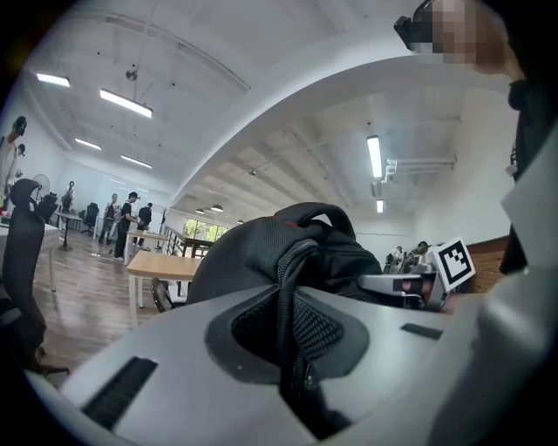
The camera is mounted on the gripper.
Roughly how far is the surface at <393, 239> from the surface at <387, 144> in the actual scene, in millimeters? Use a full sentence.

Taking depth into account, the surface at <393, 239> and the surface at <387, 144> are 4237 mm apart.

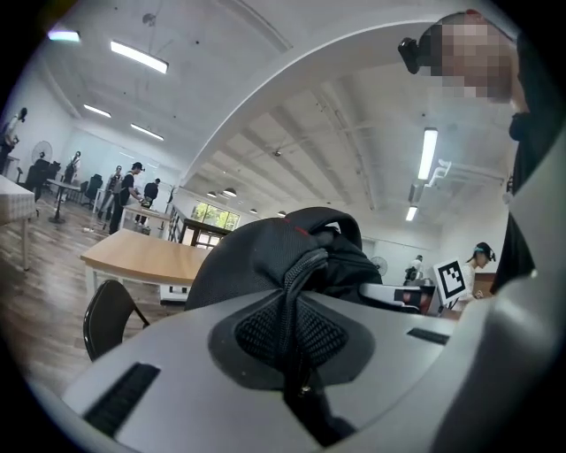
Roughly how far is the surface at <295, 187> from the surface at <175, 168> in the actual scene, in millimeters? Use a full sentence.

Taking depth into account, the surface at <295, 187> and the surface at <175, 168> are 5438 mm apart.

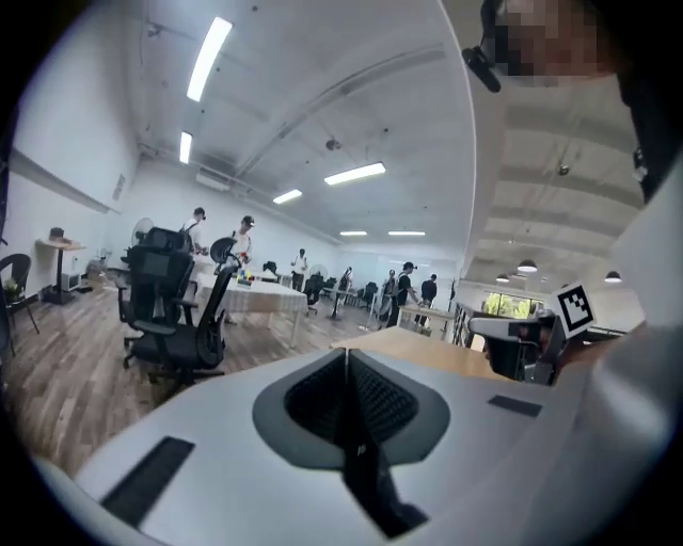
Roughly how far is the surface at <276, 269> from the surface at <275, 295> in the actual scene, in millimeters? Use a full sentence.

Taking depth into account, the surface at <276, 269> and the surface at <275, 295> are 4200 mm apart.

